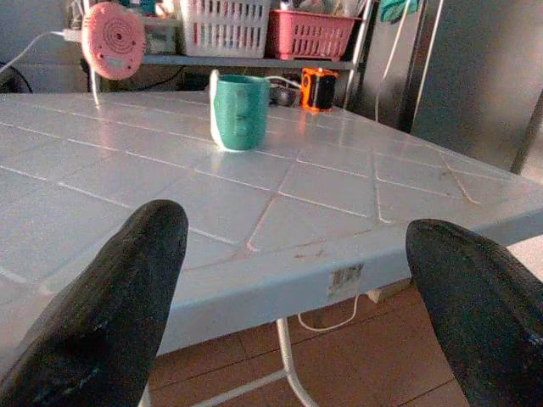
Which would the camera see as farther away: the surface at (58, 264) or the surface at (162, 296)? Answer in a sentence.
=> Comparing the surface at (58, 264) with the surface at (162, 296), the object at greater depth is the surface at (58, 264).
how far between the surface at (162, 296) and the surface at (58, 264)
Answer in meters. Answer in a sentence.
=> Between the surface at (162, 296) and the surface at (58, 264), the distance is 0.205 meters.
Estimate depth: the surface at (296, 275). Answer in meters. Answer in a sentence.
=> The camera's distance to the surface at (296, 275) comes out to 0.253 meters.
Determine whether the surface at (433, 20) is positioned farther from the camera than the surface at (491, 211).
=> yes
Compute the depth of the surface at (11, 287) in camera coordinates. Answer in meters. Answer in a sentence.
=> The z-distance from the camera to the surface at (11, 287) is 0.220 meters.
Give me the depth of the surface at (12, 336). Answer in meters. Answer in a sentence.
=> From the viewpoint of this photo, the surface at (12, 336) is 0.189 meters away.
